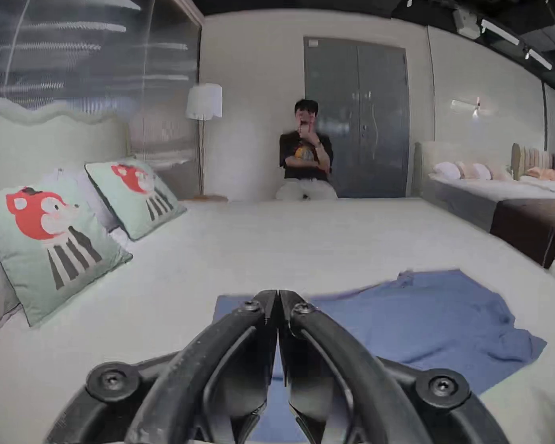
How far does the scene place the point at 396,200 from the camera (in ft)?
4.115

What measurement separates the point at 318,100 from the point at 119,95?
7.194 ft

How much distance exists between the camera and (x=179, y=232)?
874 millimetres

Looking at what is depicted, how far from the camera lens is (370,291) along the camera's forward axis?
48.3 cm

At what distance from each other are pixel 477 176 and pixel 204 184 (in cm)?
359.2

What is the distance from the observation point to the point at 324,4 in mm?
1906

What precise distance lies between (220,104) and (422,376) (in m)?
2.334

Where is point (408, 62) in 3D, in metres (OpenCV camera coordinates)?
(1.790, -2.127, 2.203)

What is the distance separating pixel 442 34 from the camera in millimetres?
1932

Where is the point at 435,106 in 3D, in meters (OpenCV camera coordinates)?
(2.229, -1.563, 2.357)

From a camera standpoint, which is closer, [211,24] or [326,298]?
[326,298]

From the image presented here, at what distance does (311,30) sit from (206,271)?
3.068m

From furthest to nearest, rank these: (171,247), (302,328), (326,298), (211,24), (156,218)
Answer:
(211,24) → (156,218) → (171,247) → (326,298) → (302,328)

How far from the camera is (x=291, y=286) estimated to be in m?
0.534

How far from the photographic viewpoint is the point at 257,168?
276.9 cm

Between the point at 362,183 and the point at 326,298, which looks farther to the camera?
the point at 362,183

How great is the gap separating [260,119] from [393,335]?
2696mm

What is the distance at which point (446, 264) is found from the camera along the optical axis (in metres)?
0.552

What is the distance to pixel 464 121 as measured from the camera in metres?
2.369

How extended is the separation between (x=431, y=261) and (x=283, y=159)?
1432mm

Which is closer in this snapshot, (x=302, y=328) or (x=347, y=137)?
(x=302, y=328)

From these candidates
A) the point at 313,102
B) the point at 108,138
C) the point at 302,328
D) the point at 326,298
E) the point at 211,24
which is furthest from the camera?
the point at 211,24

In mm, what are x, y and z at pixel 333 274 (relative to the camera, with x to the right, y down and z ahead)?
(146, 141, 575)
